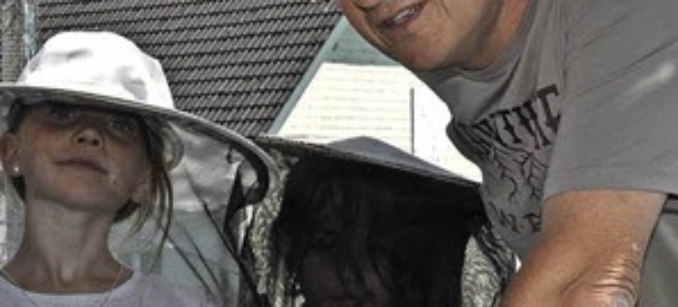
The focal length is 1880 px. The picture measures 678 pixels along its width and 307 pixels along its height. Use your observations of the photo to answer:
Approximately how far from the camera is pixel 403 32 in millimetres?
2099

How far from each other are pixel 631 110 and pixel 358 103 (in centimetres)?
1354

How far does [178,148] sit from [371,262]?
0.41m

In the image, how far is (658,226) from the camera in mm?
2039

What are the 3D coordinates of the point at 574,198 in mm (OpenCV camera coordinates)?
(221, 43, 1770)

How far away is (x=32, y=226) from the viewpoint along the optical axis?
305 centimetres

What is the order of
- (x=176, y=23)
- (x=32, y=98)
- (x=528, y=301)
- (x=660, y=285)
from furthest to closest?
(x=176, y=23), (x=32, y=98), (x=660, y=285), (x=528, y=301)

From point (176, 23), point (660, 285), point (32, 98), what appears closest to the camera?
point (660, 285)

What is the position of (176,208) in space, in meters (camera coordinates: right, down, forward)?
(-0.27, 0.09, 3.08)

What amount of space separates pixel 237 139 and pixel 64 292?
1.24 ft

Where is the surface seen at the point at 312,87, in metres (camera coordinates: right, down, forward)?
(-0.21, -0.52, 14.88)

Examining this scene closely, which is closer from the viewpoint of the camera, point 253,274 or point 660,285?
point 660,285

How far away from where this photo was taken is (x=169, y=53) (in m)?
14.6

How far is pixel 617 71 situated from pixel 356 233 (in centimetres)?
148

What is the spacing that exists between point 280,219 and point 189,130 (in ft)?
1.21

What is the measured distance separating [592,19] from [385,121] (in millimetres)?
13618

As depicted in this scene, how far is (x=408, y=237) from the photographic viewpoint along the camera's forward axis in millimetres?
3237

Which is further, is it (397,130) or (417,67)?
(397,130)

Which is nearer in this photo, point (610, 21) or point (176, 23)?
point (610, 21)

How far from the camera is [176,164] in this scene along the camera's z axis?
3.05 m

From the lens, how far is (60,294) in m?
3.00

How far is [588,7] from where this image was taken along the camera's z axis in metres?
1.88

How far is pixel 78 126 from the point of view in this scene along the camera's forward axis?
3.08 m
